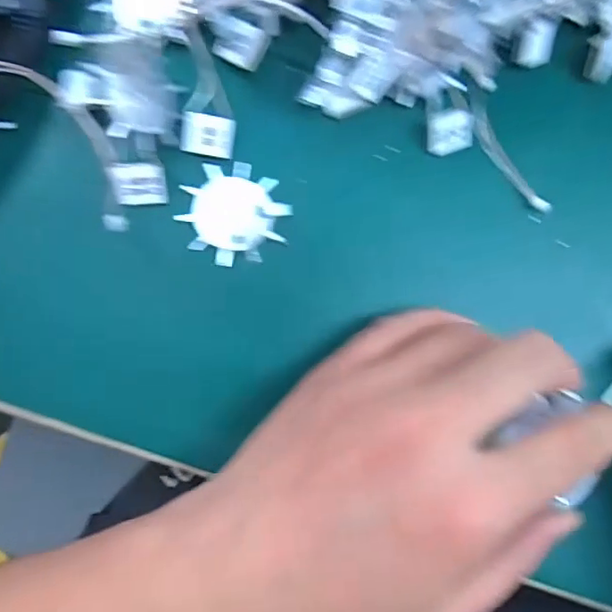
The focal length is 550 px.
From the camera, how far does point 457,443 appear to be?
0.164m

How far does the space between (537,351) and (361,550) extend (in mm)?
83

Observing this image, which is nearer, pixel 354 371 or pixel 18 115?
pixel 354 371

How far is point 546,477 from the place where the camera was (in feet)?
0.535

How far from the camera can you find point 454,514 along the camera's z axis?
156mm

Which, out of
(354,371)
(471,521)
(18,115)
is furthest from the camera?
(18,115)

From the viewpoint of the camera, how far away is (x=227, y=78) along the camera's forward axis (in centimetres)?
22.3

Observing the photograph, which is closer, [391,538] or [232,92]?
[391,538]

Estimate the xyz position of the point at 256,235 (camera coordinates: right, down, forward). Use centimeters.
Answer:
(-2.0, -2.9, 22.3)

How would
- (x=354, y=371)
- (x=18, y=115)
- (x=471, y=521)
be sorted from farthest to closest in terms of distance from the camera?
(x=18, y=115), (x=354, y=371), (x=471, y=521)

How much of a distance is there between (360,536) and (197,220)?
5.20 inches

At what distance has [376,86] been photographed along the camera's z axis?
0.708 feet

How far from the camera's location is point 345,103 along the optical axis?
0.225 meters

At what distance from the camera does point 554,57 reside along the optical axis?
0.245m

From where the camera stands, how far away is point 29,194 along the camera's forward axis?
22.6 centimetres

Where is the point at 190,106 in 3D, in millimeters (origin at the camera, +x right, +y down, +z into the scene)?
(-46, -79, 217)

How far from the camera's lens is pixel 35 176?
22.5cm

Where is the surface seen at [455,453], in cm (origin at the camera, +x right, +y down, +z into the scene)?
(4.4, 4.4, 16.2)

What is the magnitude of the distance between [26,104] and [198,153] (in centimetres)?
7.0

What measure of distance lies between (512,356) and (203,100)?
152 mm

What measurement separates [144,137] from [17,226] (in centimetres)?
6.8

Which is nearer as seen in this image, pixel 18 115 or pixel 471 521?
pixel 471 521
